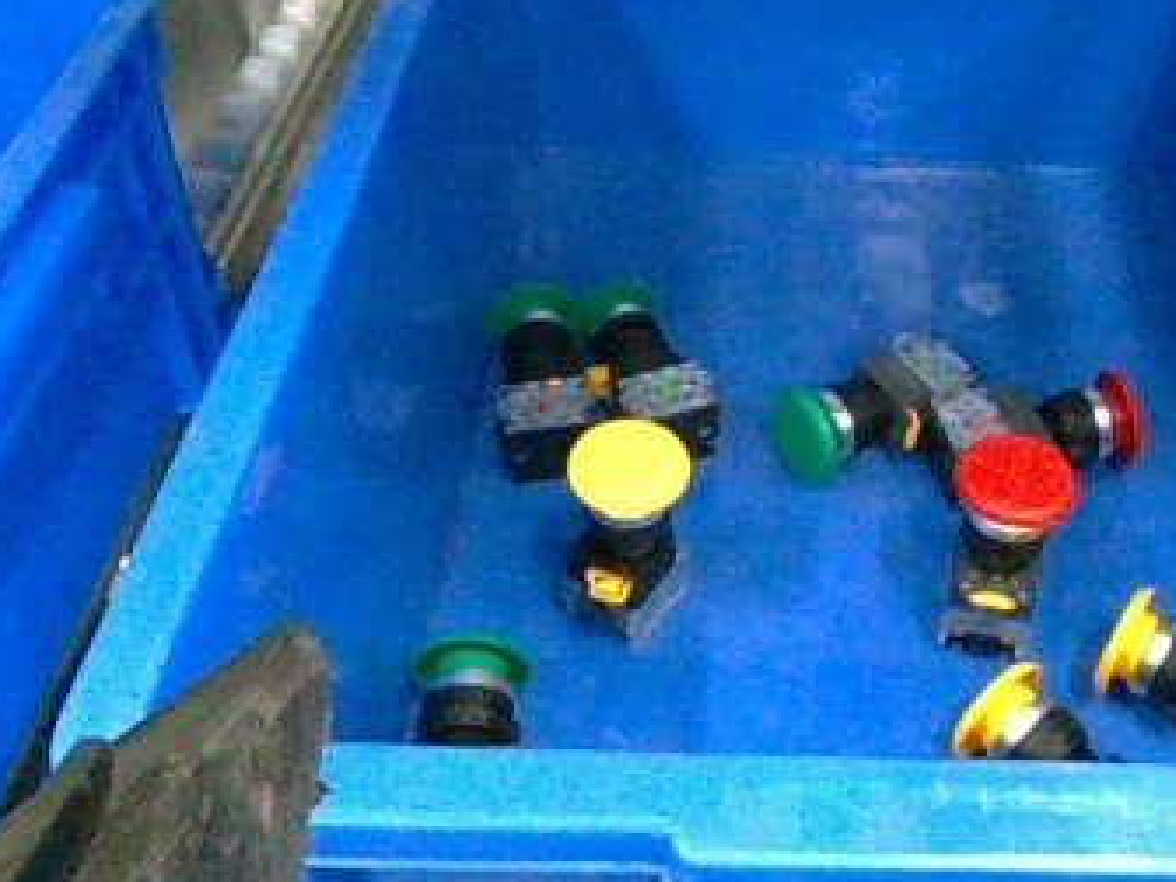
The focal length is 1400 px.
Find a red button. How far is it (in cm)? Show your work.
Pixel: (1016, 481)
Edges: (953, 483), (1076, 483)
Apparent span = 1076 − 953 = 123 px
True span ≈ 3.9 cm
Depth = focal length × true span ÷ apparent span = 1400 × 3.9 ÷ 123 = 44.4 cm
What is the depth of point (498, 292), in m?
0.59
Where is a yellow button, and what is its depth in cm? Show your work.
Pixel: (628, 463)
Edges: (589, 509), (666, 432)
Apparent span = √((666 − 589)² + (509 − 432)²) = 109 px
True span ≈ 3.6 cm
Depth = focal length × true span ÷ apparent span = 1400 × 3.6 ÷ 109 = 46.2 cm
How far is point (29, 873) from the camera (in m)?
0.07
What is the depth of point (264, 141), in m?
0.64
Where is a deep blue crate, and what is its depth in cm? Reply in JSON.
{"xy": [1069, 103], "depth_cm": 68.3}
